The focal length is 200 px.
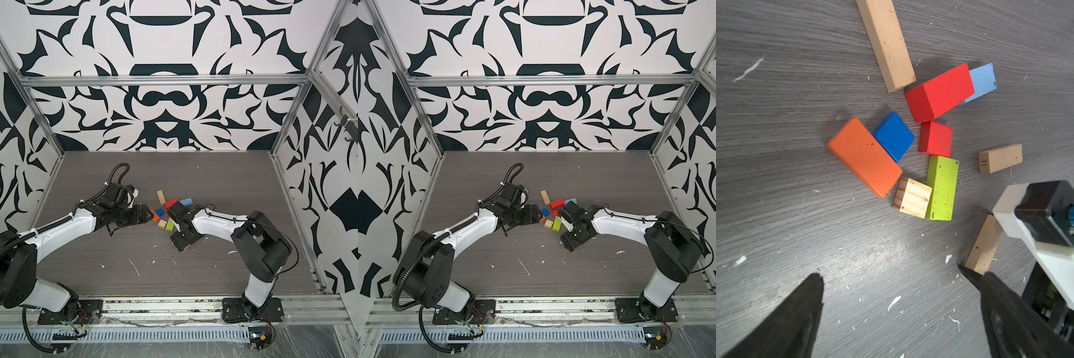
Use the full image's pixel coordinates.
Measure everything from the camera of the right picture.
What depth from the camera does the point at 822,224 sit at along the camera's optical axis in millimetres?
160

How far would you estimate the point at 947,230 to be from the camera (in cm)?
23.0

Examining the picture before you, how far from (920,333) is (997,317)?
173 millimetres

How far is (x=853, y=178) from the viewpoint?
6.70 inches

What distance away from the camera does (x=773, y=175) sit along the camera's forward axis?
0.140 meters

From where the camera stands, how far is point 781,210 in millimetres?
145

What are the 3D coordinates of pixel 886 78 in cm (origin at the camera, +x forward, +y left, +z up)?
(17.3, 0.7, 8.3)

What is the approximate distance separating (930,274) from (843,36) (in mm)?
228

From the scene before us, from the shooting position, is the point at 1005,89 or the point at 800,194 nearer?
the point at 800,194

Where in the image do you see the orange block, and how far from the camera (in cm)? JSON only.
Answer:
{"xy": [863, 158], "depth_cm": 15.8}

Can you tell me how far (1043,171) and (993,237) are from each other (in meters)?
0.177

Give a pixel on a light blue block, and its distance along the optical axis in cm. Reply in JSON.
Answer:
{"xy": [982, 82], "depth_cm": 22.1}

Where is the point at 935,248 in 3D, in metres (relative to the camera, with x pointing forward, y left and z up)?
(0.223, -0.045, -0.071)

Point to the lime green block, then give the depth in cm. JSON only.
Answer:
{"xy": [942, 187], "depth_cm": 20.3}

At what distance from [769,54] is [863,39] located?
0.242 feet

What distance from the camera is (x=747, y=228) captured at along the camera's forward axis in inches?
5.34

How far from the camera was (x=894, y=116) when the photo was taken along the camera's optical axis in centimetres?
16.9

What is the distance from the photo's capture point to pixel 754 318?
14.2 centimetres

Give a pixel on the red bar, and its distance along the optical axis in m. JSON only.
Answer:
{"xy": [939, 92], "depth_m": 0.174}

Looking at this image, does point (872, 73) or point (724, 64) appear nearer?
point (724, 64)

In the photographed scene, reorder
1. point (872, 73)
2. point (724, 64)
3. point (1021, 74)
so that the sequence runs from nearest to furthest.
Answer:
1. point (724, 64)
2. point (872, 73)
3. point (1021, 74)
